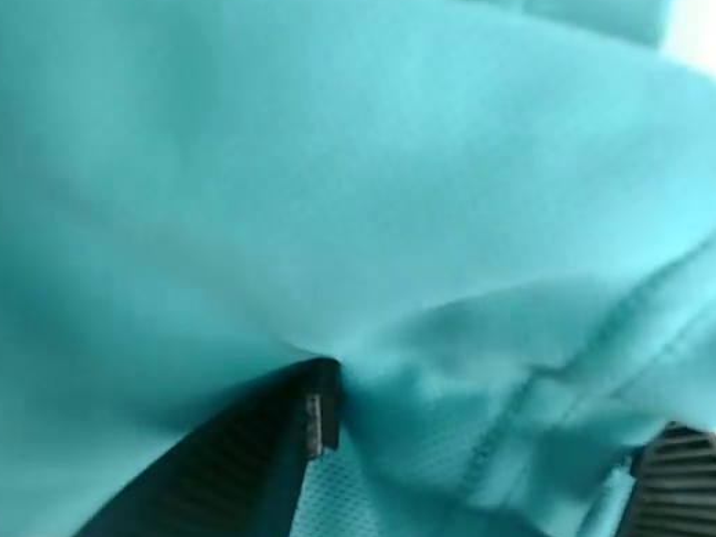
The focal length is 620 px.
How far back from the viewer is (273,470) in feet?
0.325

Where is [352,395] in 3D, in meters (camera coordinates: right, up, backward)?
(-0.001, -0.025, -0.120)

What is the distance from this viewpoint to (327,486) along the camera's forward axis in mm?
125

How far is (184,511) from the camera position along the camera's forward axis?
0.088m

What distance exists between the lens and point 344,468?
0.409ft

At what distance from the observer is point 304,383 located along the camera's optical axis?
118 mm

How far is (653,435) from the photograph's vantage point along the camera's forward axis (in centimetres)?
10.7

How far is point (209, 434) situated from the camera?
104mm

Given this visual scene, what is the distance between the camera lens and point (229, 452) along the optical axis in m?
0.101

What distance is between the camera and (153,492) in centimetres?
9.1
